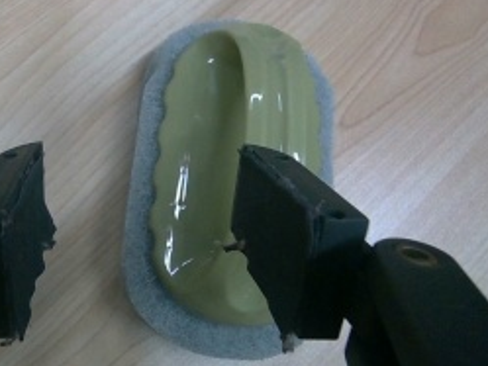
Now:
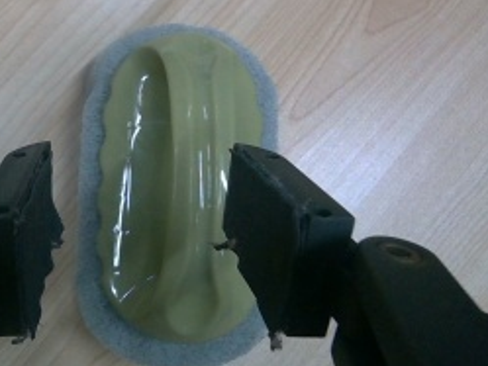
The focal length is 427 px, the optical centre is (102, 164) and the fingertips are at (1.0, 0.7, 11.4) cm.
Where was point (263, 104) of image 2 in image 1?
[320, 103]
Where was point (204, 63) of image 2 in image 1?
[277, 46]
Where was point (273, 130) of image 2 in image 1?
[329, 128]
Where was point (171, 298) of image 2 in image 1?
[229, 273]
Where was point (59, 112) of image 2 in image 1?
[115, 95]
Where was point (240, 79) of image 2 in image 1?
[304, 70]
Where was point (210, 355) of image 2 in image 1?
[259, 344]
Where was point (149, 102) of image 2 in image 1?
[213, 86]
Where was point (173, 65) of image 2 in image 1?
[246, 45]
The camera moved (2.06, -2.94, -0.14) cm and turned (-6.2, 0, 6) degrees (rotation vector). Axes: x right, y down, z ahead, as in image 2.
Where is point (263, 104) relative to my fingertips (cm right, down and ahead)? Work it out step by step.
Match in image 1: (320, 103)
Lens distortion: small
With the camera's turn undone = (320, 103) rotated by (6.2, 0, -6) degrees = (315, 32)
Disparity in y = 32 - 104 = -72 px
Pixels from centre = 32 - 164 = -132 px
Depth = (focal length · move down - pixels from centre · move ahead) / disparity = (427 · (-2.94) - (-132) · (-0.14)) / (-72) = (-1255.38 - 18.48) / (-72) = -1273.86 / (-72) = 17.7 cm
Right of the camera = (x - centre x) · depth / focal length = (263 - 102) · 17.7 / 427 = 6.7 cm
Down from the camera = (y - centre y) · depth / focal length = (104 - 164) · 17.7 / 427 = -2.5 cm
Offset = (right, down, depth) - fingertips = (6.7, -2.5, 17.7) - (1.0, 0.7, 11.4) = (5.7, -3.2, 6.3) cm
If I closed now, would that point be between the fingertips? no
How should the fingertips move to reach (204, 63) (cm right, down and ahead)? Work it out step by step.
Match in image 1: (277, 46)
Lens distortion: small
With the camera's turn undone = (277, 46) rotated by (6.2, 0, -6) degrees = (268, -24)
Disparity in y = -24 - 63 = -87 px
Pixels from centre = -24 - 164 = -188 px
Depth = (focal length · move down - pixels from centre · move ahead) / disparity = (427 · (-2.94) - (-188) · (-0.14)) / (-87) = (-1255.38 - 26.32) / (-87) = -1281.7 / (-87) = 14.7 cm
Right of the camera = (x - centre x) · depth / focal length = (204 - 102) · 14.7 / 427 = 3.5 cm
Down from the camera = (y - centre y) · depth / focal length = (63 - 164) · 14.7 / 427 = -3.5 cm
Offset = (right, down, depth) - fingertips = (3.5, -3.5, 14.7) - (1.0, 0.7, 11.4) = (2.5, -4.2, 3.3) cm
If I closed now, would that point be between the fingertips? no
